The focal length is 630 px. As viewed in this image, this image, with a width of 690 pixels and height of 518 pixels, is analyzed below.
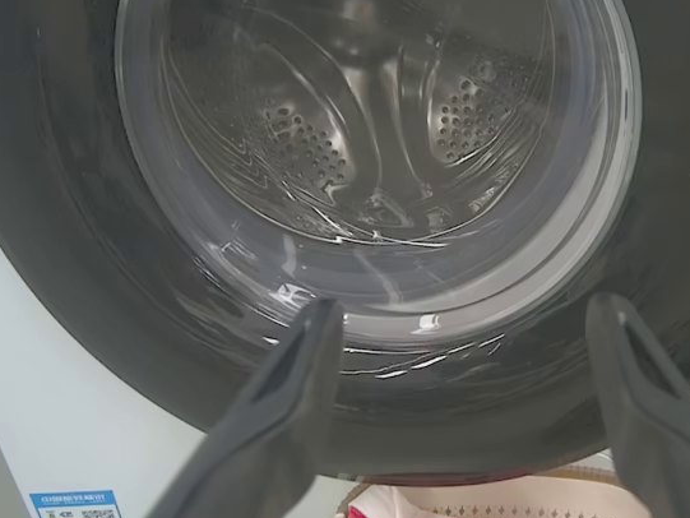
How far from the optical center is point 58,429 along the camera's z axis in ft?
1.698

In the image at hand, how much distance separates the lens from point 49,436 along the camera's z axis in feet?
1.711

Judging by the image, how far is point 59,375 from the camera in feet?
1.614

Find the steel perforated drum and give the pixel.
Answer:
(362,114)

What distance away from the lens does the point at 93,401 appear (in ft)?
1.650

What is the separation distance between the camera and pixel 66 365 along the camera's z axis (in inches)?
19.19

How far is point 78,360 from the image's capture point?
0.485 metres

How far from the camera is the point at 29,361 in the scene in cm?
48.8

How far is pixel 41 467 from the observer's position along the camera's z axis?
538 mm
